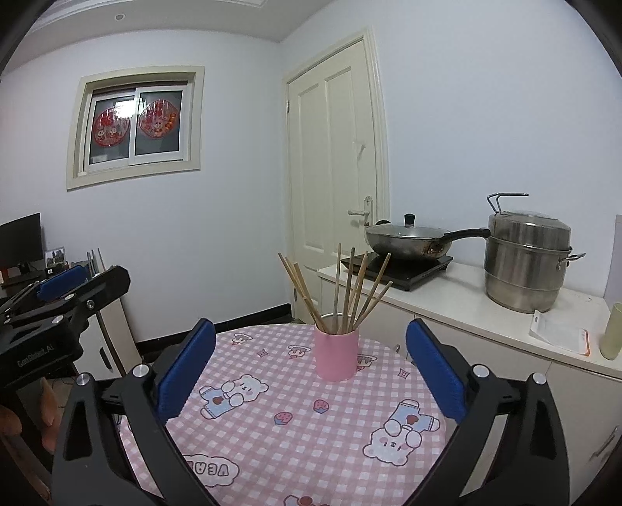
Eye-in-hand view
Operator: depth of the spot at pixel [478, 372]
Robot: 0.06 meters.
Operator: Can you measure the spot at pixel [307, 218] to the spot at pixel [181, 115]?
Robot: About 1.26 meters.
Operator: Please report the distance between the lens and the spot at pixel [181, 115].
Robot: I'd estimate 1.39 meters.
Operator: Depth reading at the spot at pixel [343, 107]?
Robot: It's 1.23 meters away.
